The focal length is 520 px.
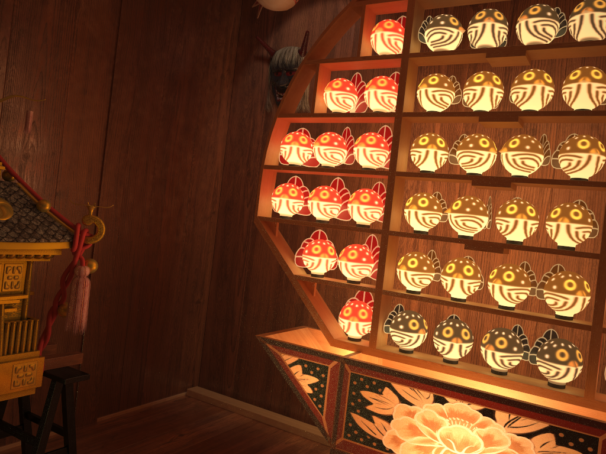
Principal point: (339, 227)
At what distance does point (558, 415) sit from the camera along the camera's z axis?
1505 millimetres

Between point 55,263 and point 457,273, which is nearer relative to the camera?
point 457,273

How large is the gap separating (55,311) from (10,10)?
1193 mm

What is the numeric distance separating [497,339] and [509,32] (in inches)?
56.8

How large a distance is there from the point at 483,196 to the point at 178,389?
6.62ft

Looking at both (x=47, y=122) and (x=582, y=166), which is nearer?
(x=582, y=166)

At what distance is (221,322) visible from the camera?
10.2ft

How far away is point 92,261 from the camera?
71.6 inches

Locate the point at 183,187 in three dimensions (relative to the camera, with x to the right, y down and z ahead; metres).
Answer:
(-0.86, -0.22, 2.90)

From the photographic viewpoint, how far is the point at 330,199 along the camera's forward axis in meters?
2.07

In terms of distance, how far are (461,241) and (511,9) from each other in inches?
49.1

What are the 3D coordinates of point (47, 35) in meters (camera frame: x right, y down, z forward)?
(-1.21, -0.79, 2.17)

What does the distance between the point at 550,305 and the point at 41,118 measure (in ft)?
6.90

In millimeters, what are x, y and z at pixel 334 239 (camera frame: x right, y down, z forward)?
(-26, 64, 2761)

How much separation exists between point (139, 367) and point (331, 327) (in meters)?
1.28

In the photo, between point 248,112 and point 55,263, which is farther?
point 248,112

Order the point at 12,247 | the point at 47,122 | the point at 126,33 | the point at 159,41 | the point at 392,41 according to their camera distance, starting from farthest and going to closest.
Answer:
the point at 159,41 > the point at 126,33 > the point at 47,122 > the point at 392,41 > the point at 12,247

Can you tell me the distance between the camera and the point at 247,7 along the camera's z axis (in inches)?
124

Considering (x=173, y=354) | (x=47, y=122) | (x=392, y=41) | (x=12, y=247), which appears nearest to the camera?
(x=12, y=247)

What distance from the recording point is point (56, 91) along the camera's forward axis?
7.29 feet

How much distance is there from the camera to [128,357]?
2.68 meters

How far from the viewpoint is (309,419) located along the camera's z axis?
109 inches

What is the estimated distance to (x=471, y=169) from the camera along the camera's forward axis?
1.82 meters
